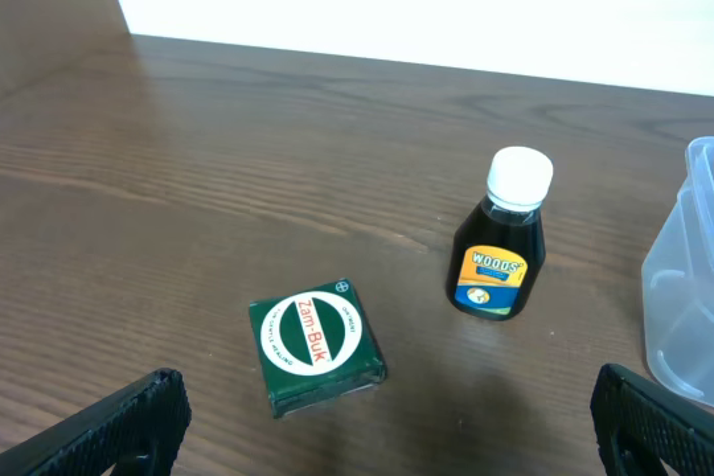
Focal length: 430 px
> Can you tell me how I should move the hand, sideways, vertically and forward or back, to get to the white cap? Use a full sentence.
The gripper-frame move from the fingertips to the white cap is 7.2 centimeters right, 1.0 centimeters up and 13.9 centimeters forward.
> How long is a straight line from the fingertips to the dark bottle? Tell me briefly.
Distance from the fingertips to the dark bottle: 15.9 centimeters.
